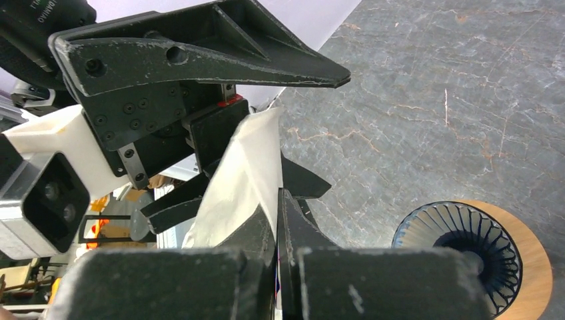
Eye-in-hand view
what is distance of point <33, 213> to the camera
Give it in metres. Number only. 0.123
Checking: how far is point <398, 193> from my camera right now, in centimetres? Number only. 48.0
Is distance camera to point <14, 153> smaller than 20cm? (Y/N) Y.
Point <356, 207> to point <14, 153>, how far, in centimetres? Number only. 48.4
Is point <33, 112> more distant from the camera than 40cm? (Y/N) N.
